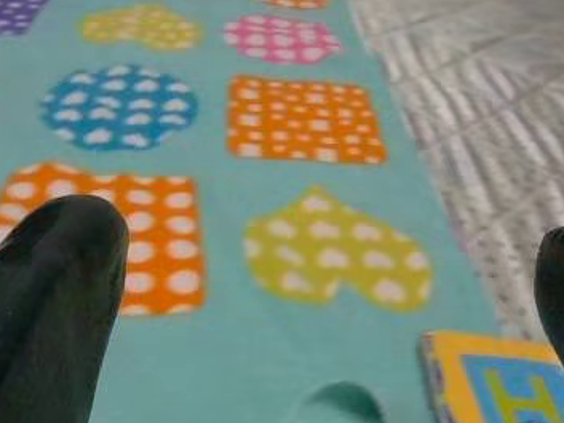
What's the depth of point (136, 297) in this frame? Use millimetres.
382 mm.
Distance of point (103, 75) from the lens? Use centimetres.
58.1 cm.
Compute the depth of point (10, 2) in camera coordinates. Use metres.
0.675 m.
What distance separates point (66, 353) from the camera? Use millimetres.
78 mm.
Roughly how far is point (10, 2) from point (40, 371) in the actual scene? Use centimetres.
69.8 cm.
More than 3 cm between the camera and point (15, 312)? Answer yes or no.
Yes.
